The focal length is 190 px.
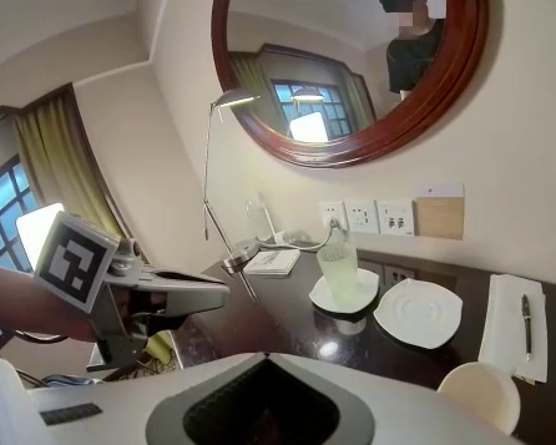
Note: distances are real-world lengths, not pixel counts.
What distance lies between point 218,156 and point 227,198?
25.2cm

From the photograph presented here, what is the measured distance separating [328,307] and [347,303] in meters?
0.038

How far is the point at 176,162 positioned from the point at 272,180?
34.85 inches

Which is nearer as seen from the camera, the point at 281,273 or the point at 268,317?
the point at 268,317

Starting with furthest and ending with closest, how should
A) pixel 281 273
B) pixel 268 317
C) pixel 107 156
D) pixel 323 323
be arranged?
pixel 107 156
pixel 281 273
pixel 268 317
pixel 323 323

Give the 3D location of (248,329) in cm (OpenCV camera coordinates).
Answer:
(-6.5, 23.7, 37.0)

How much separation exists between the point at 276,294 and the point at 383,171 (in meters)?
0.400

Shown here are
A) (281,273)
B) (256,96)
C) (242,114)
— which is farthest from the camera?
(242,114)

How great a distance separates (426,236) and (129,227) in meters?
1.459

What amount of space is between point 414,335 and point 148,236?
4.567ft

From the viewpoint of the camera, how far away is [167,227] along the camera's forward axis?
1.180m

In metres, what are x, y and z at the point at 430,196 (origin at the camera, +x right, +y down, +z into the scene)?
(0.323, -0.067, 0.345)

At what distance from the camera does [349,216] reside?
525mm

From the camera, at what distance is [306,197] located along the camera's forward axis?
637mm

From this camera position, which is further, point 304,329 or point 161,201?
point 161,201

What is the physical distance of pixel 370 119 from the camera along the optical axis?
368 mm

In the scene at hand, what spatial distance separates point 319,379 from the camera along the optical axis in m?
0.068

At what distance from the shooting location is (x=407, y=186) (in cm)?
37.9

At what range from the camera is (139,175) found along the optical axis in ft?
3.506

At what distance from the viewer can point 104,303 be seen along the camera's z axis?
0.111m

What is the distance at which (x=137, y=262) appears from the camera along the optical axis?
178mm

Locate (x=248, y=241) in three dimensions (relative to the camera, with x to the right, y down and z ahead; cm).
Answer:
(-13.3, 8.4, 84.3)

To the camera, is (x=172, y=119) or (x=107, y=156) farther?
(x=172, y=119)
